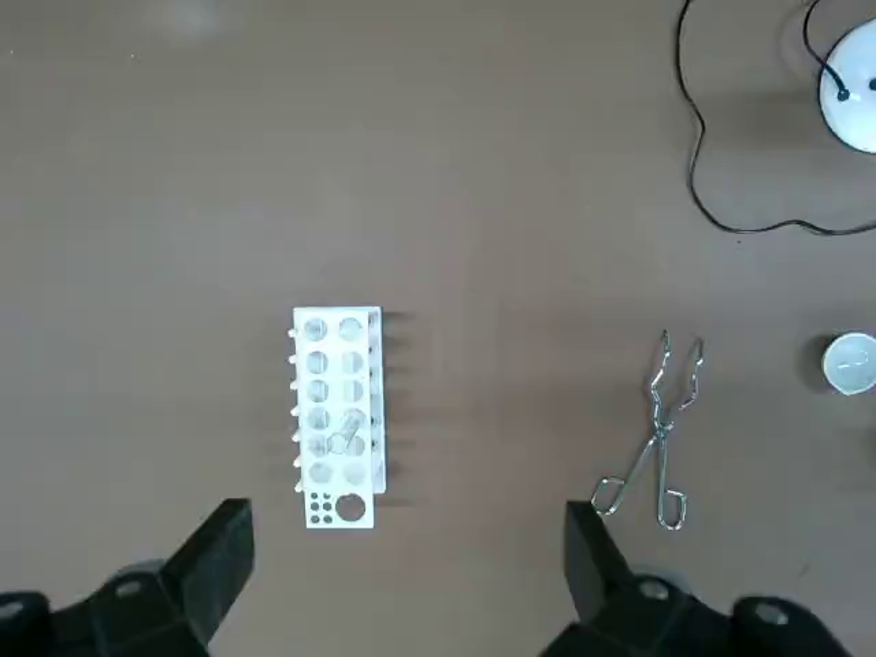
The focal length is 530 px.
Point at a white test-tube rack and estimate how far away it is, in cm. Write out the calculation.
Position in the image: (338, 415)
Endpoints: (335, 307), (341, 529)
Span in pixels = √((341 − 335)² + (529 − 307)²) = 222 px
Real span ≈ 22.6 cm
Depth = focal length × real span ÷ span in pixels = 530 × 22.6 ÷ 222 = 54.0 cm
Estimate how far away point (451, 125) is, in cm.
58.7
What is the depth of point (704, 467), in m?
0.619
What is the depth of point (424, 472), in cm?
63.0
